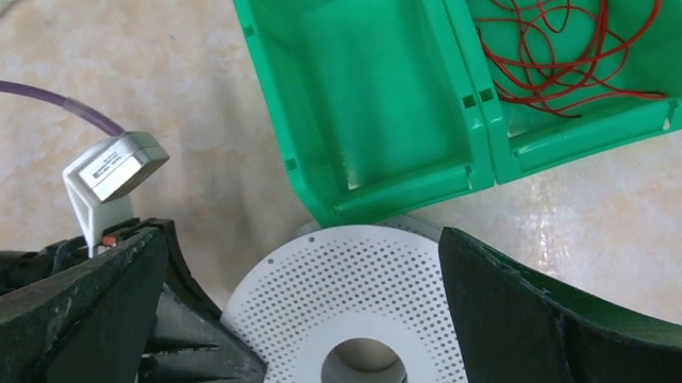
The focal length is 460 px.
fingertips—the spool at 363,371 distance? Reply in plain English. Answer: Measured from the fingertips, the spool at 363,371 is 23.4cm away.
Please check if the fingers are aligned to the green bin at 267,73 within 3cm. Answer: No
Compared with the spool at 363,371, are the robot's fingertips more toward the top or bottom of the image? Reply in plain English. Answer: The robot's fingertips are nearer the top of the image than the spool at 363,371.
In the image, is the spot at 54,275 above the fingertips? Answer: No.
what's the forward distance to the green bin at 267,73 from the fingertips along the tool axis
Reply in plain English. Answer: Moving straight along its axis, the tool tip reaches the level of the green bin at 267,73 after 14.8cm.
